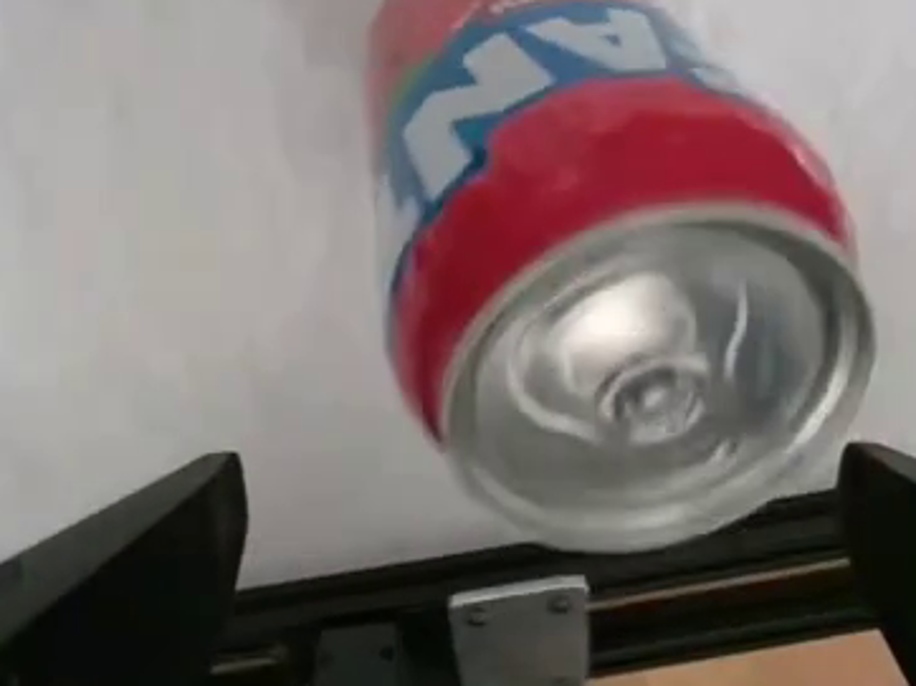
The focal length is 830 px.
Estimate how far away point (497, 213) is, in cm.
9.0
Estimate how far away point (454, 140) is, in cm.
10.1
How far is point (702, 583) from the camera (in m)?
0.316
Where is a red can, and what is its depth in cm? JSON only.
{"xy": [616, 239], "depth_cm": 8.7}
